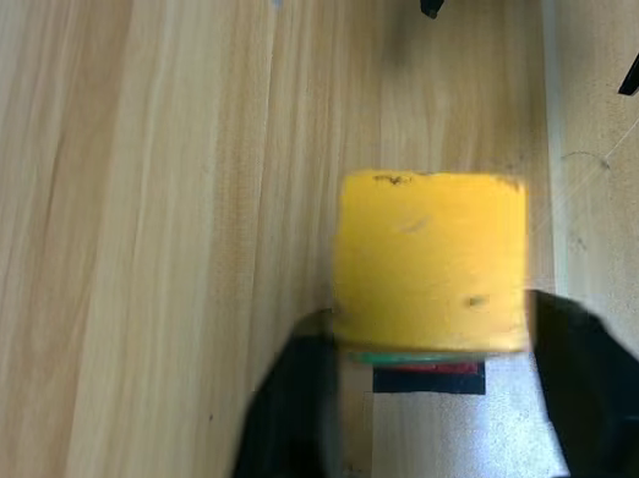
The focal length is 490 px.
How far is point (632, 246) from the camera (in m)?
0.221
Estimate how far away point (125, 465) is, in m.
0.218
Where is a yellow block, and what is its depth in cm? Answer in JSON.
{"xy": [430, 251], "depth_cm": 10.1}
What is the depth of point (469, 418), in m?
0.212
